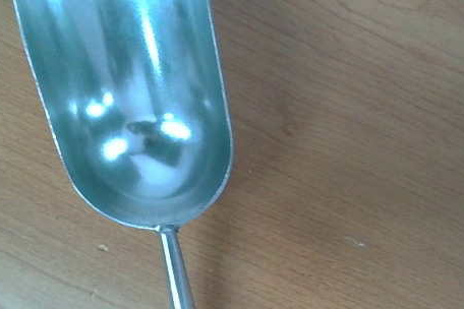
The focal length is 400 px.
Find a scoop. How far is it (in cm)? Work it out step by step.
Pixel: (119, 38)
Edges: (70, 179), (232, 151)
Apparent size = √((232 − 70)² + (179 − 151)²) = 164 px
Real size ≈ 5.6 cm
Depth = focal length × real size / apparent size = 400 × 5.6 / 164 = 13.7 cm
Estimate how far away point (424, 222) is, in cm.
16.3
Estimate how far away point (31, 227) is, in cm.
17.4
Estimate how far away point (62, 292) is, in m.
0.17
